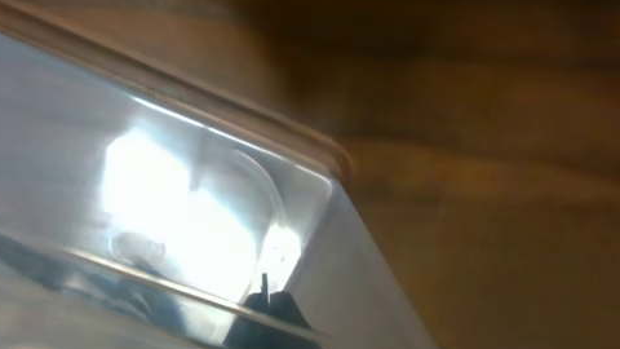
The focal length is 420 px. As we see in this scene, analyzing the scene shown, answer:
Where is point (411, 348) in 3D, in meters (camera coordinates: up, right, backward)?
(-0.070, 0.041, -0.174)

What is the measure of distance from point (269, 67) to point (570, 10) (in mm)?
87

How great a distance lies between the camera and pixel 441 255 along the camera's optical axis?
0.516 ft

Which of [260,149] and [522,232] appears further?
[522,232]

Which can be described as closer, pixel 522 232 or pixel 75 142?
pixel 75 142

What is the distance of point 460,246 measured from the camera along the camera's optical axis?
0.156 meters

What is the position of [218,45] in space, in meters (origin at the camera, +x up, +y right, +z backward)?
(0.037, -0.026, -0.118)

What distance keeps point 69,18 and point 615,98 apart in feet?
0.540

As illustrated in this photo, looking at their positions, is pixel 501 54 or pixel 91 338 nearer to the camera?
pixel 501 54

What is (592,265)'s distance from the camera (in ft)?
0.544

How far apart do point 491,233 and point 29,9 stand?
0.163 meters

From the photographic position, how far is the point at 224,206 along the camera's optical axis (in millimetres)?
139

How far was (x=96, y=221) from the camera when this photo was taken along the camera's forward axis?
137 mm

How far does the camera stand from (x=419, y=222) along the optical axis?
0.151 m

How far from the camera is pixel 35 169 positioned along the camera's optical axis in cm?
12.7

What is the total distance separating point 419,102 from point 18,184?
5.17 inches

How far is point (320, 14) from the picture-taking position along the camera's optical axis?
0.118m

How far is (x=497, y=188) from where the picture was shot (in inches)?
5.82

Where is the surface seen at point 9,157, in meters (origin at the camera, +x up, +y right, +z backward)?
(0.006, -0.096, -0.124)

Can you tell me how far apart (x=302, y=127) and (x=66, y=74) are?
0.237 ft

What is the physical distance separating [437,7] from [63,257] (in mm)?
147
